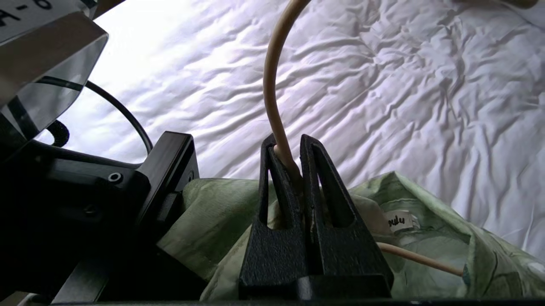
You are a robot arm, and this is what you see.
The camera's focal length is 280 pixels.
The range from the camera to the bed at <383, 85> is 59.0 cm.
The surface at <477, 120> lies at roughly 55.4 cm from the camera.
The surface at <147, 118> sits 56.2 cm from the camera.
